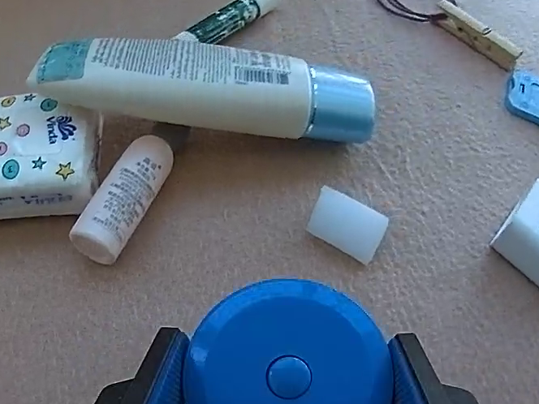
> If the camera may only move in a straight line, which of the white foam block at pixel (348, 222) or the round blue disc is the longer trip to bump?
the white foam block
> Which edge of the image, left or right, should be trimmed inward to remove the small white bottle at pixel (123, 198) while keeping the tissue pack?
right
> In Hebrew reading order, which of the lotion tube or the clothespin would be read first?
the clothespin
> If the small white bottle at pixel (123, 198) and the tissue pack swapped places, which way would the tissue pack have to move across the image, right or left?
right
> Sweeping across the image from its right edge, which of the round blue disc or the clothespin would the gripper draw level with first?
the clothespin
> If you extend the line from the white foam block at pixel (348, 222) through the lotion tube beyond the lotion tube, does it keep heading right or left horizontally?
left
